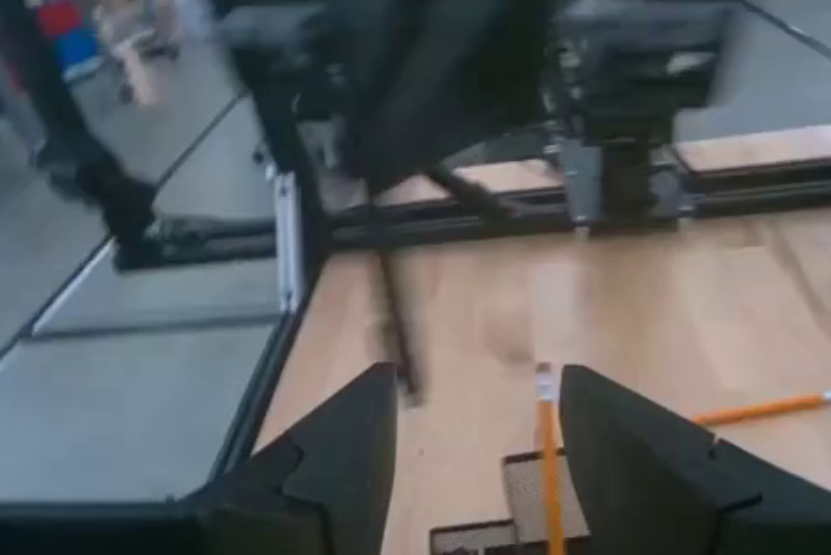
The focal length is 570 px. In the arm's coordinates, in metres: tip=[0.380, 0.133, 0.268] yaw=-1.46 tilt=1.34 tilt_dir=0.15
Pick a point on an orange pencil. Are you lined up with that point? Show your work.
Orange pencil: pixel (830, 398)
Spot straight below the gripper: below the image
Error right in the image ≈ 0.247 m
Error up in the image ≈ 0.225 m
Image right, in the arm's axes = (cos(yaw), sin(yaw)) = (cos(-1.46), sin(-1.46)) = (0.111, -0.994)
Image up, in the arm's axes = (-sin(yaw), cos(yaw)) = (0.994, 0.111)
Move = error right · image right + error up · image up = 0.247 · (0.111, -0.994) + 0.225 · (0.994, 0.111) = (0.251, -0.221) m
Goal = tip + move = (0.380, 0.133) + (0.251, -0.221) = (0.631, -0.088) m
Length of the move = √(0.251² + (-0.221)²) = 0.334 m
Lined up (within 0.02 m)? 0.334 ≥ 0.02, so no
